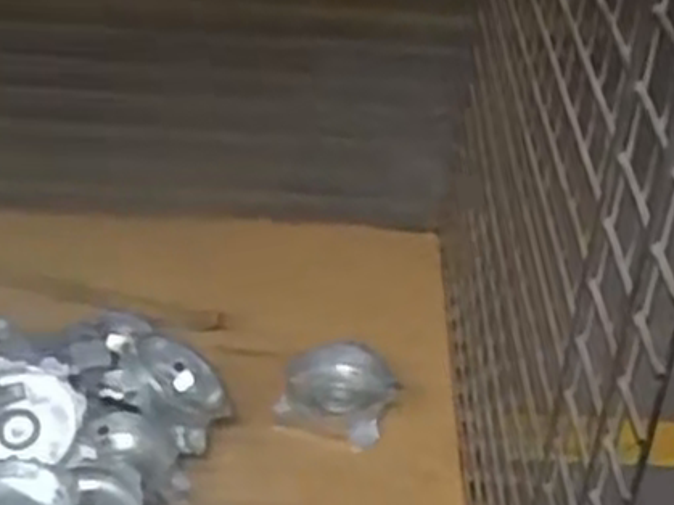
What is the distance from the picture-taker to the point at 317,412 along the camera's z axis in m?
1.393

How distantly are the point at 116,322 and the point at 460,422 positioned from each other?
454mm

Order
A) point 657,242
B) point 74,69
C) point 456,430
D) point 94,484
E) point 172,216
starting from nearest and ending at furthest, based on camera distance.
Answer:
1. point 657,242
2. point 94,484
3. point 456,430
4. point 74,69
5. point 172,216

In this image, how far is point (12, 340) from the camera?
4.498 ft

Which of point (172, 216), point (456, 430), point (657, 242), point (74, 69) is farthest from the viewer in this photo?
point (172, 216)

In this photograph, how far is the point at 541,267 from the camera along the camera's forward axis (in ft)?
3.149

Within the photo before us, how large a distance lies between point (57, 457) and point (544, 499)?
1.895 ft

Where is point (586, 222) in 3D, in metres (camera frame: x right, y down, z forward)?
(0.174, -0.021, 0.784)

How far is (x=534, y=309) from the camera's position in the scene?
0.985 metres

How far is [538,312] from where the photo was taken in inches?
38.23

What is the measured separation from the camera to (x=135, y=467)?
1246 mm

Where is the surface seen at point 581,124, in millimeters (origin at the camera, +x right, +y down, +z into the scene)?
(181, -95, 831)

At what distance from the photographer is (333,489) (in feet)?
4.319

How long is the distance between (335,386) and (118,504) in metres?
0.309

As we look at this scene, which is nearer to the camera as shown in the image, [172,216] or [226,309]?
[226,309]

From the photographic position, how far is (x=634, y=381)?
0.692 metres

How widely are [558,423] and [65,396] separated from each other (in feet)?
2.041

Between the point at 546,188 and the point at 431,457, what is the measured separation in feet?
1.665

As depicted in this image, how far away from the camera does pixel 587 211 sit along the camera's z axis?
0.778 m

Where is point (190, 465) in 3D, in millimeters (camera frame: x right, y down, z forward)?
(-166, 243, 1316)

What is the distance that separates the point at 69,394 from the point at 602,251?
71.9 cm

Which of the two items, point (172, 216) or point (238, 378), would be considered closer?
point (238, 378)

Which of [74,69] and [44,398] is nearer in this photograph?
[44,398]
